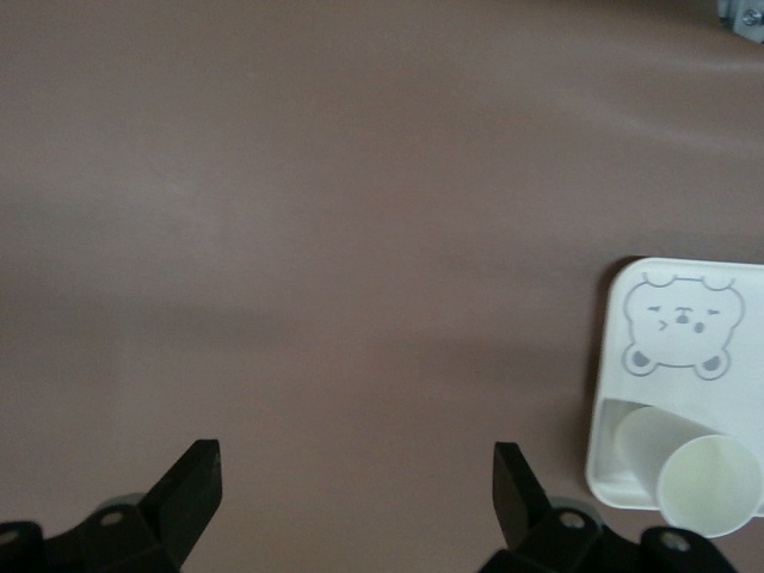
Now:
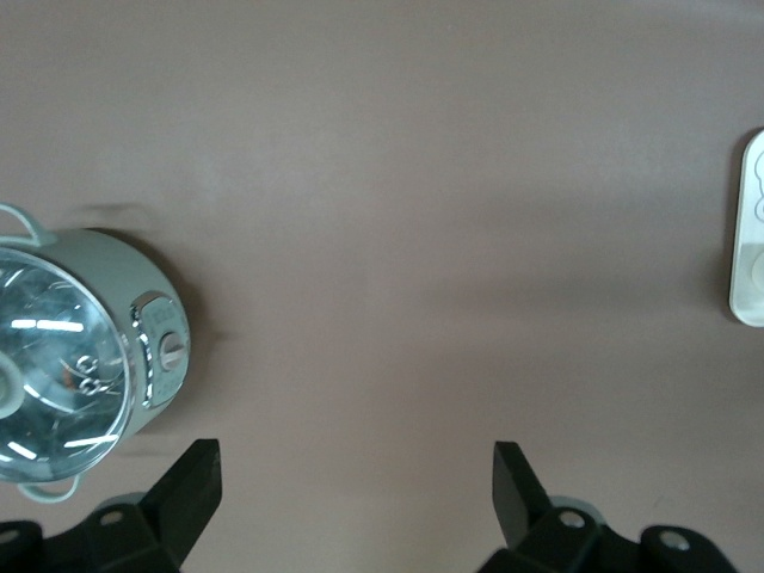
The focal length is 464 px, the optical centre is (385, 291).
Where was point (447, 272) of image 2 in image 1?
[225, 385]
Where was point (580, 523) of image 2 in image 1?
on the gripper
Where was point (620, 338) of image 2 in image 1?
[446, 498]
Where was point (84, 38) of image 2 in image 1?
out of view
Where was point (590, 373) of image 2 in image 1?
[405, 538]
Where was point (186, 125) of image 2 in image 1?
out of view
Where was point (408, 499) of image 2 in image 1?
out of view
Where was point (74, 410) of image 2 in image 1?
out of view
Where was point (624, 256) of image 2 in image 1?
[458, 394]
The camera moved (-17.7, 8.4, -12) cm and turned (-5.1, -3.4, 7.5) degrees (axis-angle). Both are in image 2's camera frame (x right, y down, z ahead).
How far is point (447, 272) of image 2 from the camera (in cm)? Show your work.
Match in image 1: (225, 385)
Lens distortion: small
Without the rotation = (225, 385) rotated by (5.1, 3.4, -7.5) degrees = (268, 359)
Disparity in x = 268 - 447 = -179 px
Pixels from centre = 268 - 385 = -117 px
Depth = (focal length · move right - pixels from centre · move ahead) / disparity = (464 · (-17.7) - (-117) · (-12)) / (-179) = (-8212.8 - 1404) / (-179) = -9616.8 / (-179) = 53.7 cm
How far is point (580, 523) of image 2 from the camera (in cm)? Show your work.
Match in image 1: it moves with the camera, so can't triangulate
Estimated depth ≈ 10.2 cm
